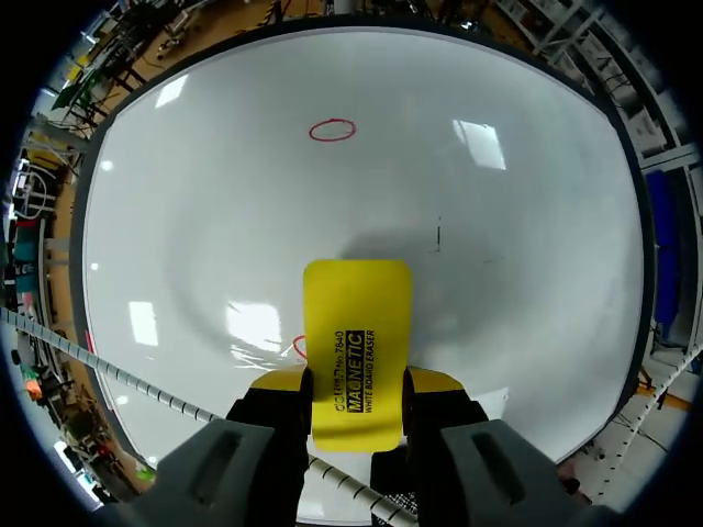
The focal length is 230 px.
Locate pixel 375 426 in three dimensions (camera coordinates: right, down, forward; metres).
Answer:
(0.008, 0.074, 0.090)

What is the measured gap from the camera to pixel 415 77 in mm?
147

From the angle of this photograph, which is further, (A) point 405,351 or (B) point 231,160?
(B) point 231,160

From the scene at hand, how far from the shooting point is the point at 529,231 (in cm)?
14.9

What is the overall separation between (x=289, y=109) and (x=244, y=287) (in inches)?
5.62

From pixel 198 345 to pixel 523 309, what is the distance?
0.265 m

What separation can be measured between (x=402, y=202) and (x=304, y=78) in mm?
143

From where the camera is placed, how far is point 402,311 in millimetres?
93

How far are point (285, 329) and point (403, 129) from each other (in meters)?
0.168

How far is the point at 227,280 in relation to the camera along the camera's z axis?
0.488 ft

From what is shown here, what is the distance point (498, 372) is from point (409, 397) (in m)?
0.123

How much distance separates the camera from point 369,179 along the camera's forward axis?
0.148 metres

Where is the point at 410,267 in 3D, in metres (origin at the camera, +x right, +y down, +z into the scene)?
(0.035, -0.001, 0.149)

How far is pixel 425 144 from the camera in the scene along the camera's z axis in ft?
0.486

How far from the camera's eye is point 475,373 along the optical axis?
15.0cm

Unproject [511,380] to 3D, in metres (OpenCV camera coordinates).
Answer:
(0.133, 0.096, 0.150)

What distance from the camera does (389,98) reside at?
0.147 metres

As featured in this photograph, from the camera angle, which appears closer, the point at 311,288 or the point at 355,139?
the point at 311,288

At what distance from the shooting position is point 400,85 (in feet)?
0.483

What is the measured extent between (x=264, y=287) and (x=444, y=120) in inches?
7.34

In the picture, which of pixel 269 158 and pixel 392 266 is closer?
pixel 392 266
